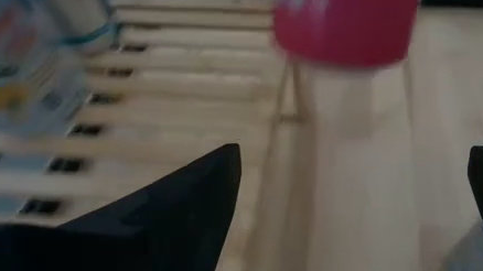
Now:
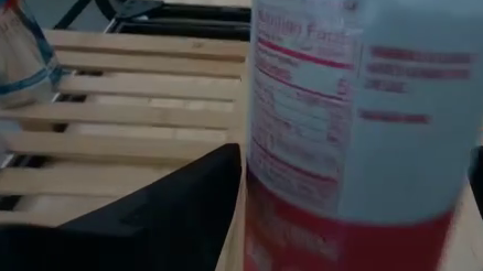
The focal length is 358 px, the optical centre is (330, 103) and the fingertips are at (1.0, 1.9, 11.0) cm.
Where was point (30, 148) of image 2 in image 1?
[104, 89]
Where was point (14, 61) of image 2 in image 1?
[85, 16]
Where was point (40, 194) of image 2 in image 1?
[114, 126]
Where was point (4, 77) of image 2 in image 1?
[78, 30]
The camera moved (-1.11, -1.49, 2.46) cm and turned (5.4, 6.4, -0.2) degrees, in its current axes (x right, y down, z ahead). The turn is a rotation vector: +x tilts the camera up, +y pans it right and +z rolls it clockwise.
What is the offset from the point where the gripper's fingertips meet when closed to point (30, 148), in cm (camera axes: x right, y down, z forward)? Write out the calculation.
Same point in image 1: (104, 89)
Lens distortion: small
Corrected for the turn = (104, 89) rotated by (-5.4, -6.4, 0.2) degrees = (43, 122)
Parallax in y = 122 - 148 = -26 px
Pixels from centre = 122 - 103 = 19 px
Depth = (focal length * move down - pixels from centre * move ahead) / parallax = (358 * (-1.49) - 19 * 2.46) / (-26) = (-533.42 - 46.74) / (-26) = -580.16 / (-26) = 22.3 cm
Right of the camera ≈ -19.0 cm
Down from the camera ≈ 2.8 cm
From the fingertips = (right, down, depth) - fingertips = (-19.0, 2.8, 22.3) - (1.0, 1.9, 11.0) = (-20.0, 0.9, 11.3) cm
Between the fingers? no
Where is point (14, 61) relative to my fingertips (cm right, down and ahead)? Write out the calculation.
Same point in image 1: (85, 16)
Lens distortion: small
Corrected for the turn = (85, 16) rotated by (-5.4, -6.4, 0.2) degrees = (27, 44)
Parallax in y = 44 - 61 = -17 px
Pixels from centre = 44 - 103 = -59 px
Depth = (focal length * move down - pixels from centre * move ahead) / parallax = (358 * (-1.49) - (-59) * 2.46) / (-17) = (-533.42 - (-145.14)) / (-17) = -388.28 / (-17) = 22.8 cm
Right of the camera ≈ -20.4 cm
Down from the camera ≈ -2.8 cm
From the fingertips = (right, down, depth) - fingertips = (-20.4, -2.8, 22.8) - (1.0, 1.9, 11.0) = (-21.4, -4.7, 11.8) cm
Between the fingers? no
